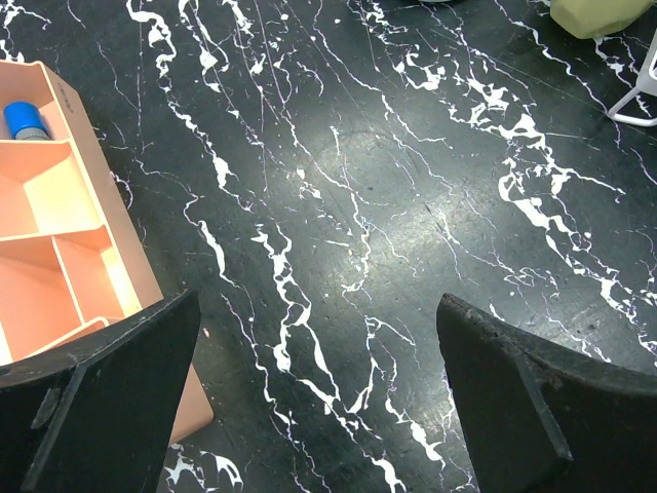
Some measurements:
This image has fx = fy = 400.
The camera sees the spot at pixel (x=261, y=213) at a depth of 32.8 cm.
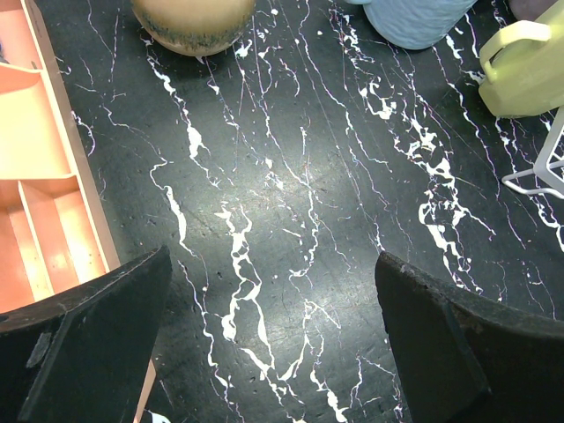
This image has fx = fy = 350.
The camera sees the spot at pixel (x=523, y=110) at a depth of 33.5 cm.
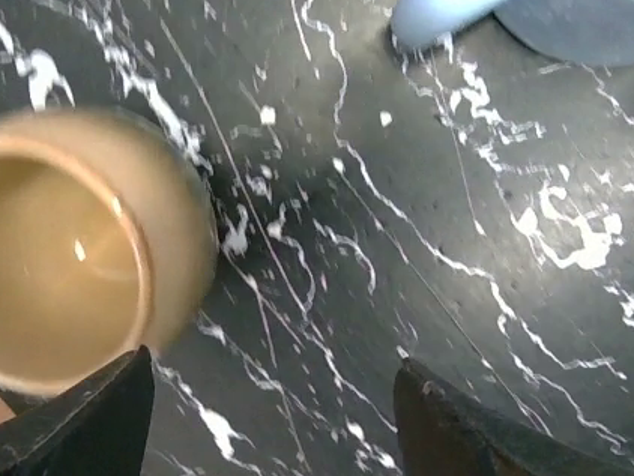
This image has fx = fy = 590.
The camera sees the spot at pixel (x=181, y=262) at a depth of 19.0 cm.
